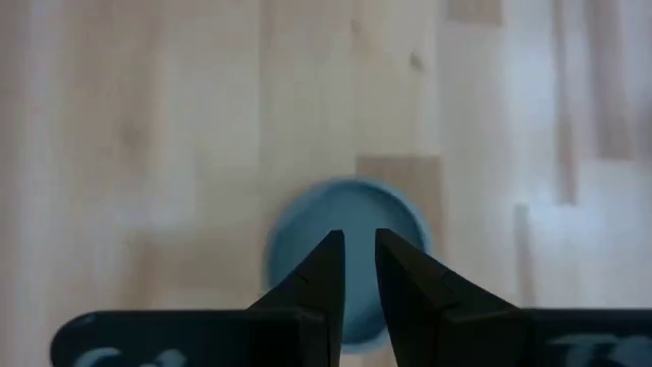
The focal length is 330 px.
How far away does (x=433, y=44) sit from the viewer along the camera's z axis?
0.179 meters

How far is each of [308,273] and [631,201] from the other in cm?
23.3

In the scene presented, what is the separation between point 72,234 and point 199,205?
1.97 inches

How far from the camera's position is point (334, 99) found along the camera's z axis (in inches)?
6.43

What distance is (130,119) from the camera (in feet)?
0.463

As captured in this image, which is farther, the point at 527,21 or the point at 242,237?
the point at 527,21

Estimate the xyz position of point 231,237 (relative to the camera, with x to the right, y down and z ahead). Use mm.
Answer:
(-43, 22, 147)

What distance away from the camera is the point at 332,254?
8.4 centimetres

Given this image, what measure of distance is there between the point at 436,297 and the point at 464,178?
0.420ft

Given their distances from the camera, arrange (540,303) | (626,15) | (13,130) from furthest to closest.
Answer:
1. (626,15)
2. (540,303)
3. (13,130)

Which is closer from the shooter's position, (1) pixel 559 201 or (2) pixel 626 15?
(1) pixel 559 201

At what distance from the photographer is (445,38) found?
18.1 cm

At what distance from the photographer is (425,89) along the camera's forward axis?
0.176m

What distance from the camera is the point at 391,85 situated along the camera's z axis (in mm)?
171

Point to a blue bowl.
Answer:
(346,256)

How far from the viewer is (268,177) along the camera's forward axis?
0.153 meters

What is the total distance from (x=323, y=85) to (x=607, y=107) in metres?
0.183

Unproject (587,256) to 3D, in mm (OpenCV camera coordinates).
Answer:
(152, 41, 192)
